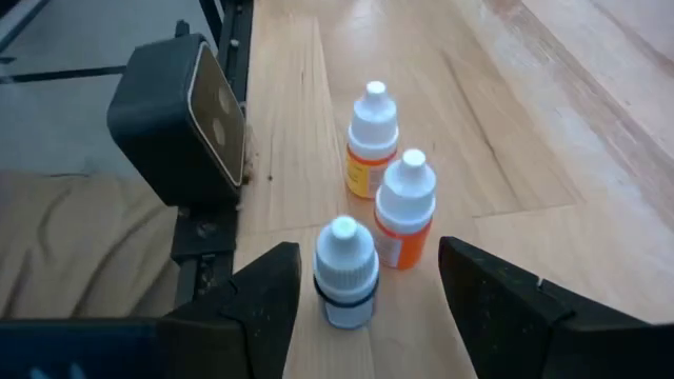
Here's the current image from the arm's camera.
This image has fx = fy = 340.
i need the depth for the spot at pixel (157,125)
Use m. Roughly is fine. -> Close to 0.10 m.
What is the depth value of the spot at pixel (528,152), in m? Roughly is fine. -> Somewhere near 0.15 m.
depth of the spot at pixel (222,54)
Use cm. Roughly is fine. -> Close to 21 cm.
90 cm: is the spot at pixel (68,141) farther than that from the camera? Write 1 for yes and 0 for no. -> 1
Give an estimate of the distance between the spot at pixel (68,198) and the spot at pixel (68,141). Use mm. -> Close to 1179 mm.
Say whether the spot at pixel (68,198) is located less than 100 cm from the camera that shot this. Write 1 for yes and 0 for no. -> 1
